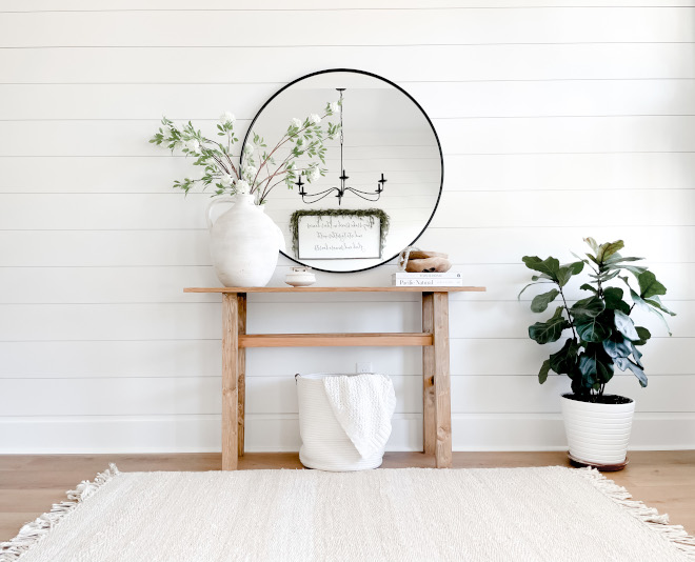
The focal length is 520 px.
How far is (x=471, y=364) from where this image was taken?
7.34 feet

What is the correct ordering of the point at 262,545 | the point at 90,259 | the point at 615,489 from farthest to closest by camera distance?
the point at 90,259 > the point at 615,489 > the point at 262,545

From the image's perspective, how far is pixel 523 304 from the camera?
2246mm

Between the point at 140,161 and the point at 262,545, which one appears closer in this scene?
the point at 262,545

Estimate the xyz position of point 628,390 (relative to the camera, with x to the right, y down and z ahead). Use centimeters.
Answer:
(122, 48, 223)

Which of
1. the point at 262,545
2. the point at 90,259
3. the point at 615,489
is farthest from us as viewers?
the point at 90,259

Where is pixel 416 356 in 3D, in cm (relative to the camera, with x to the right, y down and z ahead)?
(30, 33, 224)

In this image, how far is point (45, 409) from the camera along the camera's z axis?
2.20 metres

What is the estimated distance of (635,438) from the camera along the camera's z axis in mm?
2221

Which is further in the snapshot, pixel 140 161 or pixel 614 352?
pixel 140 161

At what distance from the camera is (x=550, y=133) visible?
2260 millimetres

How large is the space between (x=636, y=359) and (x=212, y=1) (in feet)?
7.47

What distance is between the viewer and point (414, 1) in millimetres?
2252

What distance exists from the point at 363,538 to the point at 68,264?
1.68 meters

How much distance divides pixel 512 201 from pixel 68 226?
1.92 m

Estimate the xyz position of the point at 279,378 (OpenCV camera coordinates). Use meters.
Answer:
(-0.29, 0.42, 2.22)

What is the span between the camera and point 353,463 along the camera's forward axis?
188 centimetres

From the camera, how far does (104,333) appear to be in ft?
7.25

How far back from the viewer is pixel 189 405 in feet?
7.25

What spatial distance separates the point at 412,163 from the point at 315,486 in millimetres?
1357

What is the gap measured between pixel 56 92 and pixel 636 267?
250 centimetres

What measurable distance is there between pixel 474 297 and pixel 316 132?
989mm

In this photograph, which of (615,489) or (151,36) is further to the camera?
(151,36)
